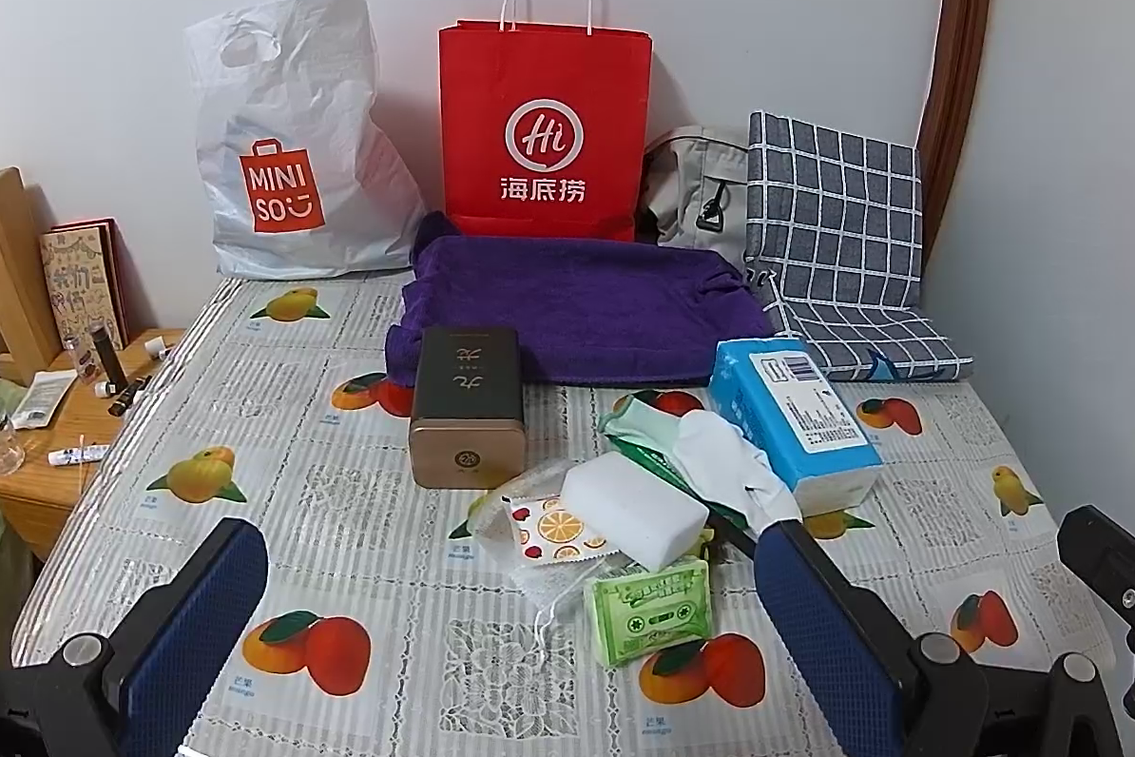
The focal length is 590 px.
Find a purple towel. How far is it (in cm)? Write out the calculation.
Pixel: (598, 312)
Edge pixels: (404, 299), (753, 298)
Apparent span = √((753 - 404)² + (299 - 298)²) = 349 px
Real span ≈ 36.2 cm
Depth = focal length · real span / apparent span = 590 · 36.2 / 349 = 61.2 cm
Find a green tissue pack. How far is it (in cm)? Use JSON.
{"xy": [641, 612], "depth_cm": 30.3}
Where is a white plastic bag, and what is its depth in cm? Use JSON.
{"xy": [308, 187], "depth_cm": 54.9}
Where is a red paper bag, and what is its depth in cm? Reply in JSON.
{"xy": [546, 110], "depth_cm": 59.2}
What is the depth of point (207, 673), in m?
0.078
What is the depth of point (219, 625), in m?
0.084
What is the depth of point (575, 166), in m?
0.631
